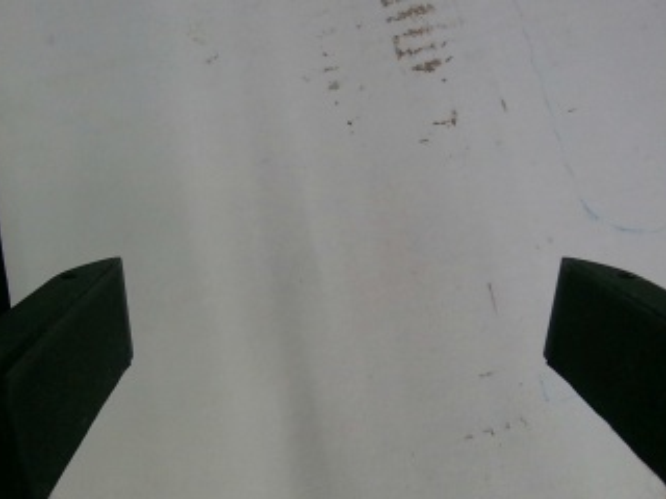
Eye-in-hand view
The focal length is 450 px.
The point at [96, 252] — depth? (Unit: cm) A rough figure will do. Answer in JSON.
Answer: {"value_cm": 22}
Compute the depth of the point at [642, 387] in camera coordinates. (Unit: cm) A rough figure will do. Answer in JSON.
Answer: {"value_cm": 8}
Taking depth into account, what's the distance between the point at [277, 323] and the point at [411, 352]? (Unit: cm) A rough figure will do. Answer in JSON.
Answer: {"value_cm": 7}
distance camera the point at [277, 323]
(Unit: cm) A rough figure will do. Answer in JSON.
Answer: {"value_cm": 23}
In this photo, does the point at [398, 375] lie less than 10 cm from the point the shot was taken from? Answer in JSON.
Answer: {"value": false}
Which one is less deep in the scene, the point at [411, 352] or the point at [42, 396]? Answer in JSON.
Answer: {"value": "point at [42, 396]"}
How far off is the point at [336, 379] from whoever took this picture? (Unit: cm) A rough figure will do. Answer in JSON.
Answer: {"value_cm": 23}
